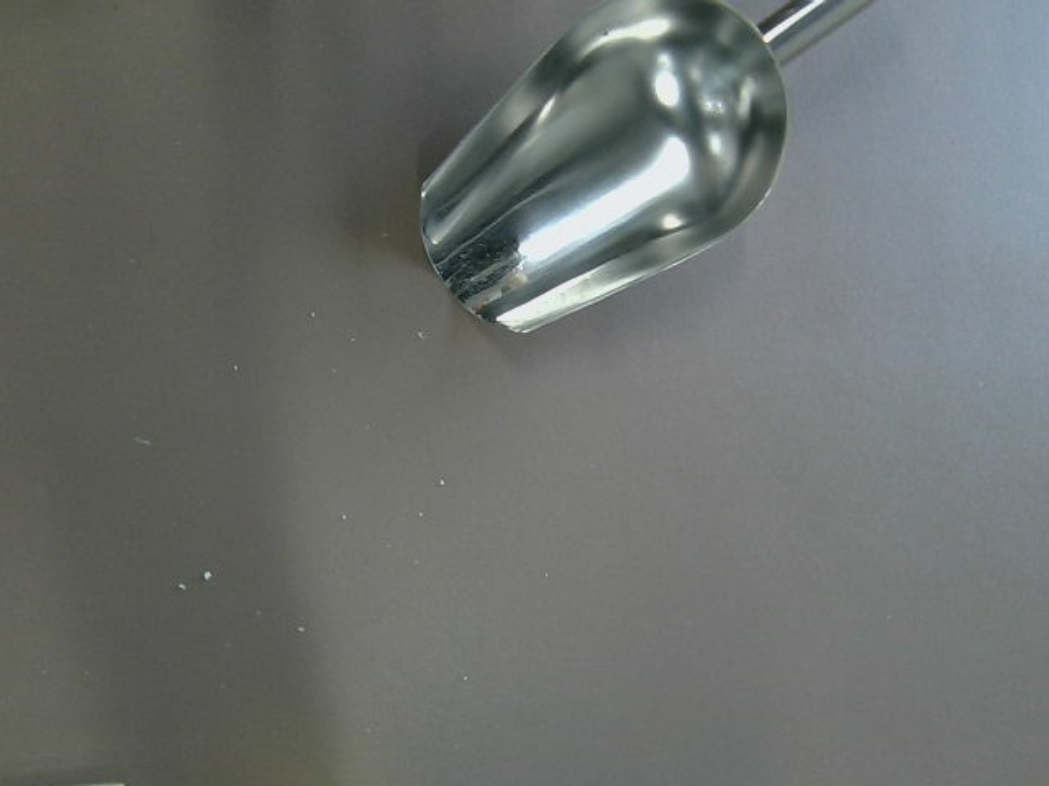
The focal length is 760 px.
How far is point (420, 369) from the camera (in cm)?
31.6
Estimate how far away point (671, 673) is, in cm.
34.0
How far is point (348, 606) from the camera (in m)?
0.319
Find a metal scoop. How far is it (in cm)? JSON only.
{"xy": [615, 158], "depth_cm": 29.3}
